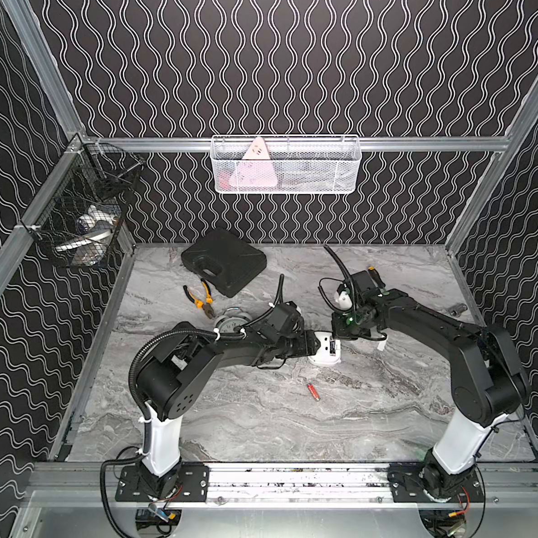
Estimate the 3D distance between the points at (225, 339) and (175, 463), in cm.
27.6
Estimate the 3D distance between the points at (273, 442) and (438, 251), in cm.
88.0
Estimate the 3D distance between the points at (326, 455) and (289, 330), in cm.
31.1
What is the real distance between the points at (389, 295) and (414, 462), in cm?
41.2
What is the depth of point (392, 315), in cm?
65.1
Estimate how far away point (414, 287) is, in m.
1.118
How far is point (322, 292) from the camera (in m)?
0.811
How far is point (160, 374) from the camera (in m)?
0.513
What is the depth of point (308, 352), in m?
0.847
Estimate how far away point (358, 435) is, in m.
0.830
